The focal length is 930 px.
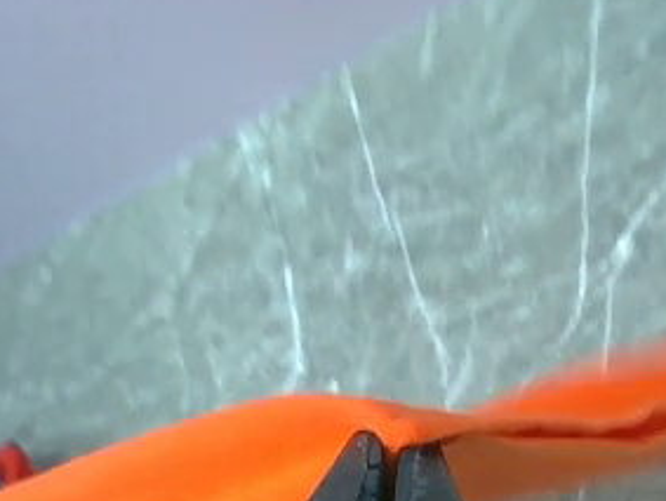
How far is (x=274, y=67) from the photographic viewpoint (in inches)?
32.03

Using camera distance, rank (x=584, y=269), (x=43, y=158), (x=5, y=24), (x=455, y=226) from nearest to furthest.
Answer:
(x=584, y=269)
(x=455, y=226)
(x=5, y=24)
(x=43, y=158)

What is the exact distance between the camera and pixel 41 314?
0.96 metres

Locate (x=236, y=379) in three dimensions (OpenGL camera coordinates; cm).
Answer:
(-7.5, -10.3, -74.0)

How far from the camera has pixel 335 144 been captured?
2.542ft

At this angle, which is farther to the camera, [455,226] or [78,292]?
[78,292]

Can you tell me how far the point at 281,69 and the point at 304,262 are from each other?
0.18m

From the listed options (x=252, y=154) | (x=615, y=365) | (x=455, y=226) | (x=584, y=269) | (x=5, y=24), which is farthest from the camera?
(x=252, y=154)

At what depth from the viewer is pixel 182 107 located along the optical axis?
85.3cm

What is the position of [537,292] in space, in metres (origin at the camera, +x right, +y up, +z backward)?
(0.133, -0.027, -0.590)

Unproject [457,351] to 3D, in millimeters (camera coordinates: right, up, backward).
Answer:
(84, -68, -612)

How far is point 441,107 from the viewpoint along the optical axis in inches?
28.08

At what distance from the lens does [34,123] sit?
0.87m

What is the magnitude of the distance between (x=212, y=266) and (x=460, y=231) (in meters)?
0.25

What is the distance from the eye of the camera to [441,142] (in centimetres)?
69.8

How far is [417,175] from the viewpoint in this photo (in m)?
0.70

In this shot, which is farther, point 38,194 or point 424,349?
point 38,194

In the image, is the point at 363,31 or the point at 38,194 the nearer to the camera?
the point at 363,31

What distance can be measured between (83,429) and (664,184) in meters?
0.55

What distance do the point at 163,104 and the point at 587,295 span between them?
445 millimetres

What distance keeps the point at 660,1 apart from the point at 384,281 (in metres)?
0.27

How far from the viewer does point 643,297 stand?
0.54 meters

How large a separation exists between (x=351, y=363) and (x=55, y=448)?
0.34m
